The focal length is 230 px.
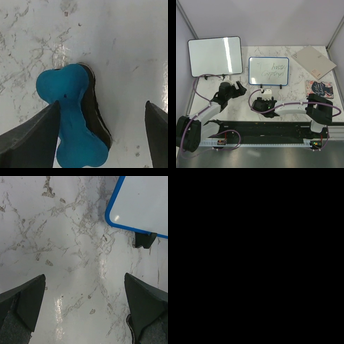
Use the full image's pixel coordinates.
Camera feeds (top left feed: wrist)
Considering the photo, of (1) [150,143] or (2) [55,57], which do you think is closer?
(1) [150,143]

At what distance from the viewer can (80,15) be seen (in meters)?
0.17

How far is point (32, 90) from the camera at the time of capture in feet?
0.60

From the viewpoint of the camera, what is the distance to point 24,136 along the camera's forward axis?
0.09 metres

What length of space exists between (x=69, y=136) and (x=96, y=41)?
70 mm

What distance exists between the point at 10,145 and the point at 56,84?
70 millimetres

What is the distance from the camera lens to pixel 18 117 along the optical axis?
18.7 cm

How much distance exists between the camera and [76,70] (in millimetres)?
153

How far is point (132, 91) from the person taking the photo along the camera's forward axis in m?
0.17

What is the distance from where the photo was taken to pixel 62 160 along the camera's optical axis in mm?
156

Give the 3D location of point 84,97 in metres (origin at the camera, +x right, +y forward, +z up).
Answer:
(0.000, 0.163, -0.010)

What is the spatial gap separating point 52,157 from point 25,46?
0.293ft

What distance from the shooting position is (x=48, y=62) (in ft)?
0.58

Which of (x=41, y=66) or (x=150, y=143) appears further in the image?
(x=41, y=66)

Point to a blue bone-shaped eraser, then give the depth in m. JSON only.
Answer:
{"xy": [72, 117], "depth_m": 0.152}

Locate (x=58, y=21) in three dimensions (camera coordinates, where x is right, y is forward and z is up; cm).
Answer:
(-1.9, 17.1, 4.7)

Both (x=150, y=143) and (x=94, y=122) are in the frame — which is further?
(x=94, y=122)
